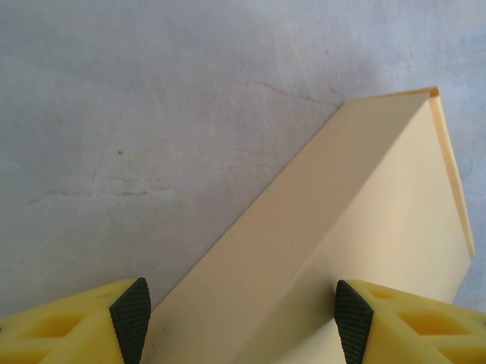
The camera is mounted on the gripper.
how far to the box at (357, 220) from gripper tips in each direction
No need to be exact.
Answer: Right: 39 millimeters, up: 18 millimeters, forward: 15 millimeters.
